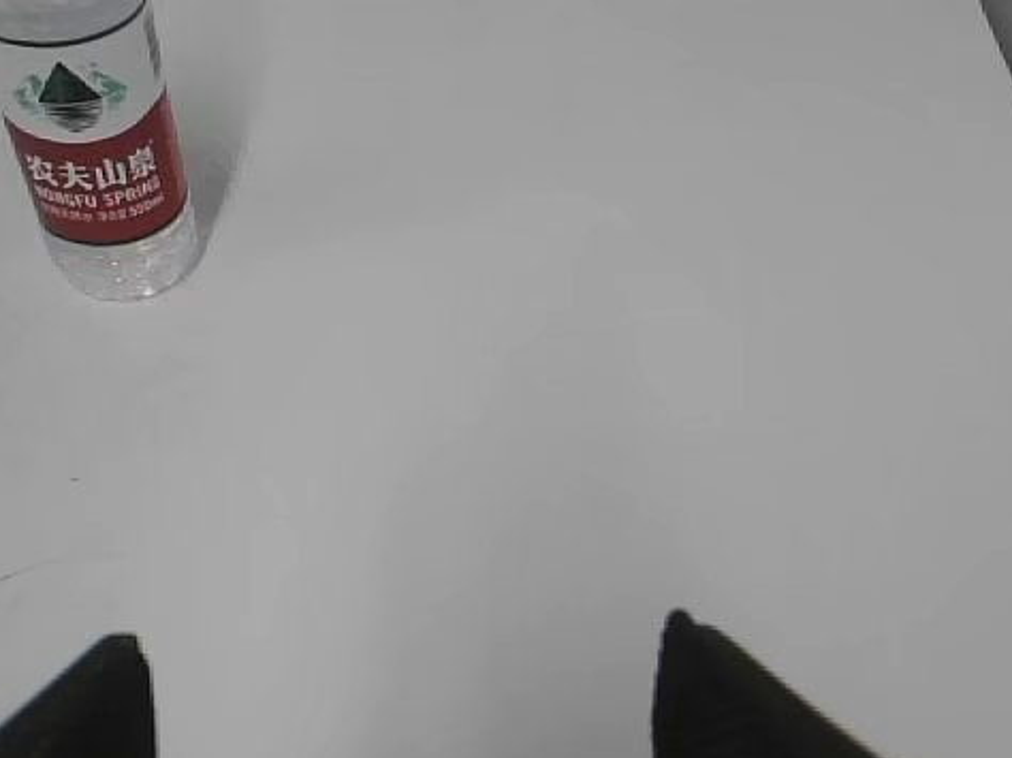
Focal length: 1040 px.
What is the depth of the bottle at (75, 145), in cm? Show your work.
Physical size ≈ 6.0 cm
Edges: (15, 158), (174, 124)
Size in pixels = √((174 - 15)² + (158 - 124)²) = 163 px
Depth = focal length · physical size / size in pixels = 1040 · 6.0 / 163 = 38.3 cm
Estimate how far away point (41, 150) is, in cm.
38.7
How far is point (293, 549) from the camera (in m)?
0.393
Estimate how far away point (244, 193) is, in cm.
50.2
